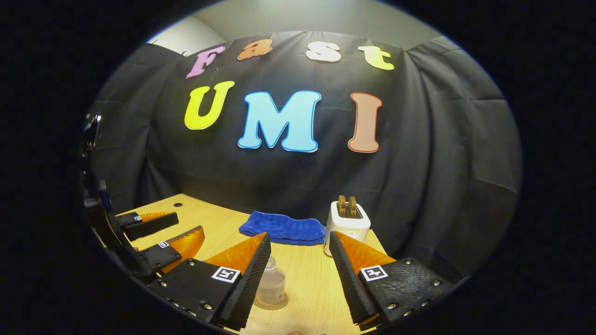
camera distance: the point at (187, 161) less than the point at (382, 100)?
no
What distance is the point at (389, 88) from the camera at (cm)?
47
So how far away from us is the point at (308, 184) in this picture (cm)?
56
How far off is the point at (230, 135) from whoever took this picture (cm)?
58
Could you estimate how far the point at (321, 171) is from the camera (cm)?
54
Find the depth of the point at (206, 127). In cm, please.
58
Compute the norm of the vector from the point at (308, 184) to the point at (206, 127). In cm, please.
56
